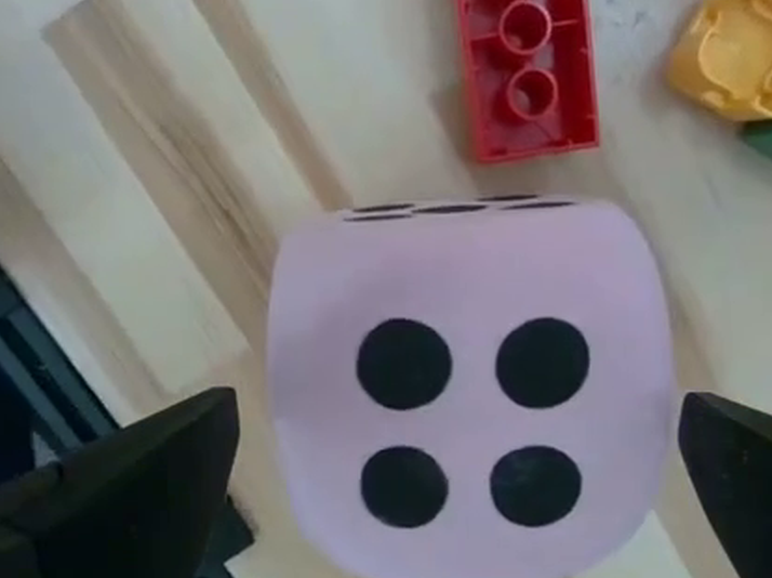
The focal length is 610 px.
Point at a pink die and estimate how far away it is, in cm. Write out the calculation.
Pixel: (473, 389)
Opposite edges: (274, 413), (673, 380)
Apparent span = √((673 − 274)² + (413 − 380)²) = 400 px
Real span ≈ 6.7 cm
Depth = focal length × real span / apparent span = 610 × 6.7 / 400 = 10.2 cm
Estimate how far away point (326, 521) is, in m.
0.11
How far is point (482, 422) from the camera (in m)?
0.10
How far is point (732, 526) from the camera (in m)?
0.09
